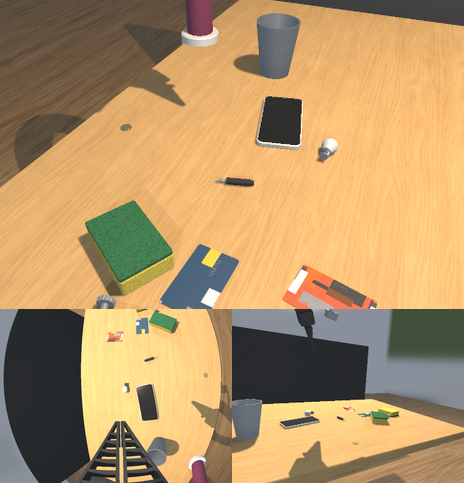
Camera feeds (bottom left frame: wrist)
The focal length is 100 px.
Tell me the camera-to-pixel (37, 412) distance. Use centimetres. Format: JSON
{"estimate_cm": 41.6}
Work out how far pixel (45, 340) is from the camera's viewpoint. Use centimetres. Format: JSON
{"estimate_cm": 40.6}
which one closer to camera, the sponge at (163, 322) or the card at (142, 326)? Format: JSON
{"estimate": "sponge"}
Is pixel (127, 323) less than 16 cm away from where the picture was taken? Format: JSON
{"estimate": false}
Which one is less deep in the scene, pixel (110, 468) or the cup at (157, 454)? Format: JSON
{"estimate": "cup at (157, 454)"}
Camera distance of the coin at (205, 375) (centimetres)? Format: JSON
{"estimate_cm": 25.5}
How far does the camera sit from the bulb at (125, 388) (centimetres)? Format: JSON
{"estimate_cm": 40.2}
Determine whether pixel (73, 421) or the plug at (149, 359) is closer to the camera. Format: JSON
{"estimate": "plug at (149, 359)"}
